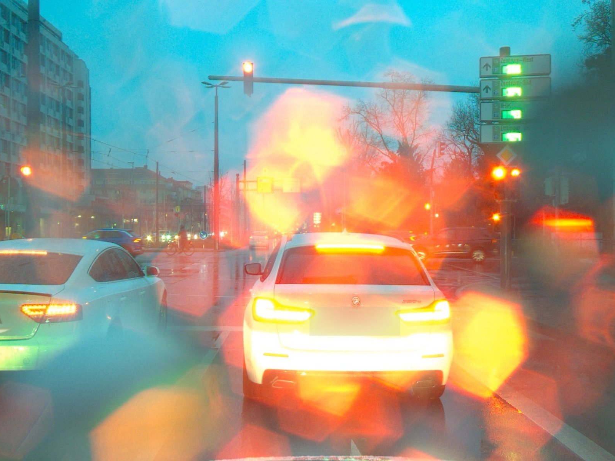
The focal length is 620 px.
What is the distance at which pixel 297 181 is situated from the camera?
6929cm

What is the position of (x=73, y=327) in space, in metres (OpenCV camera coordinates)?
(-1.94, 0.77, 5.14)

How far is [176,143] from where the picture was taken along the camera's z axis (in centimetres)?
4818

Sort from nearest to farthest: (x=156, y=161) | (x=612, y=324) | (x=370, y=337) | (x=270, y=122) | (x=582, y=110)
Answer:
(x=370, y=337) < (x=612, y=324) < (x=582, y=110) < (x=156, y=161) < (x=270, y=122)

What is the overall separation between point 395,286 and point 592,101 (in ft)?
42.8

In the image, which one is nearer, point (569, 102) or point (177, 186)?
point (569, 102)

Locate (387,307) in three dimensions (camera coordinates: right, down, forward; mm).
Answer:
(626, 579, 4872)

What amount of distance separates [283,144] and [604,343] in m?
61.9

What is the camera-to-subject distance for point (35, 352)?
196 inches

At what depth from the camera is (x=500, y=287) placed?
187 inches

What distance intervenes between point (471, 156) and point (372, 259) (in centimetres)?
1250

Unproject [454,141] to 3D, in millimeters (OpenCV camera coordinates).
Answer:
(3942, -2273, 16661)

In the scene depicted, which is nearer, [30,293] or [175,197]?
[30,293]

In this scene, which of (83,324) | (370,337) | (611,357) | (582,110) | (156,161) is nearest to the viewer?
(370,337)

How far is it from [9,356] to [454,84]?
13880mm

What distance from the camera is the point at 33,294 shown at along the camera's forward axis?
509cm

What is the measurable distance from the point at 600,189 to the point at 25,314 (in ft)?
48.0

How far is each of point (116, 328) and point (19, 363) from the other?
1.18 m

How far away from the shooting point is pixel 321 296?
4861 millimetres

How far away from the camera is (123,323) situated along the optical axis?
586 cm

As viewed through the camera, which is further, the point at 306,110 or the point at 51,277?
the point at 306,110

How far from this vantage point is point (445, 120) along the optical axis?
654 inches

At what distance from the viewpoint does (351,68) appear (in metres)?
4.82
